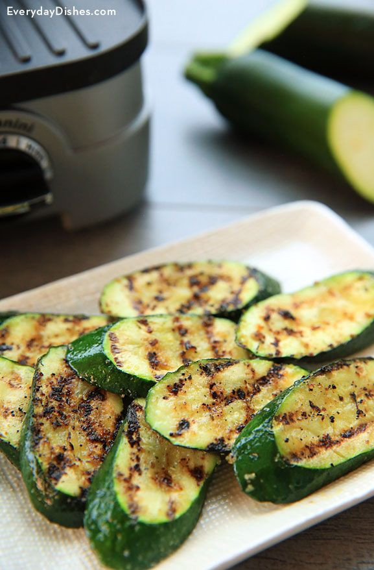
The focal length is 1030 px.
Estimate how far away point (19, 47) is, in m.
0.499
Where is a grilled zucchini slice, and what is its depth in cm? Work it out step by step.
Position in the image: (65, 438)
Edge pixels: (59, 524), (65, 347)
Span in the image = sqrt((65 - 59)^2 + (524 - 347)^2) = 177 px
True span ≈ 7.0 cm
Distance = focal length * true span / span in the image = 1030 * 7.0 / 177 = 40.7 cm
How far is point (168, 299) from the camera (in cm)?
48.7
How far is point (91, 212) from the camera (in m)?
0.571
